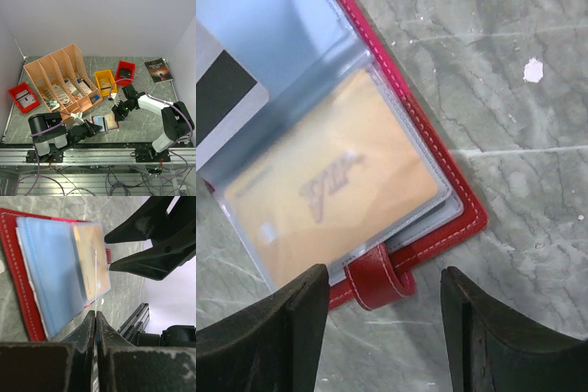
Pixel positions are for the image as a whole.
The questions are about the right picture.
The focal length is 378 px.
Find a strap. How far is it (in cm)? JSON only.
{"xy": [373, 272], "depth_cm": 14.7}
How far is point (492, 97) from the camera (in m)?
0.135
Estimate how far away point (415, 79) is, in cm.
14.0
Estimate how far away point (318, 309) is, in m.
0.127
